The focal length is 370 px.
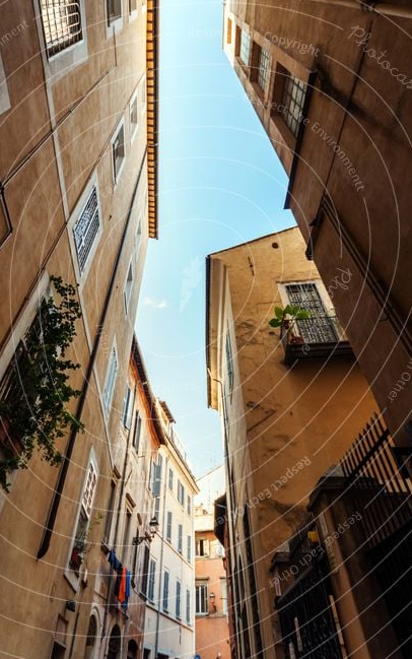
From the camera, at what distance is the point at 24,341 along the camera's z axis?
5.74 m

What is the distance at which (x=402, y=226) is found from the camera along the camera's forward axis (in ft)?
14.3

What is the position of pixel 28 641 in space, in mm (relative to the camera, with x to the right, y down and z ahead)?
(-2887, 5036, 6187)

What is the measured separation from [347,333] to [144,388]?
50.3ft

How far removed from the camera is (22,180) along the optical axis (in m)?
5.57

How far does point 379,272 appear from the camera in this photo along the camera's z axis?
4.95m

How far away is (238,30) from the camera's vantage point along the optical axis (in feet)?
45.8

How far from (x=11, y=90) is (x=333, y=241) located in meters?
5.46

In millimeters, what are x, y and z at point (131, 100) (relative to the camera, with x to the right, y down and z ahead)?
(-2901, -8903, 13914)

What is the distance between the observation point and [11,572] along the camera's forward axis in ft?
18.3

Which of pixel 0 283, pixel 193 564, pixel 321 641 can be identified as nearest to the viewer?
pixel 0 283

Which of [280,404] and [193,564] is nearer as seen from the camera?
[280,404]

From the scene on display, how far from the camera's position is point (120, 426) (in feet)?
50.0

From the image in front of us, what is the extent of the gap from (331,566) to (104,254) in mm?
9129

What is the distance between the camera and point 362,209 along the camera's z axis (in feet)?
17.4

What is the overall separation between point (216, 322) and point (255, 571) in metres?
11.6

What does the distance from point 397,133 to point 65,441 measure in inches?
318

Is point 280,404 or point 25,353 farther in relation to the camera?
point 280,404

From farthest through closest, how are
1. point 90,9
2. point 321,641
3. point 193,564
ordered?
point 193,564
point 90,9
point 321,641

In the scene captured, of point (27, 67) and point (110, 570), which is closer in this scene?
point (27, 67)

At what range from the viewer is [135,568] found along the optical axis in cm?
1715

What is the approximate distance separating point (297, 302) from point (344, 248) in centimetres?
737

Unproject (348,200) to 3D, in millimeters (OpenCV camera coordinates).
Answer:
(2187, -2001, 5761)
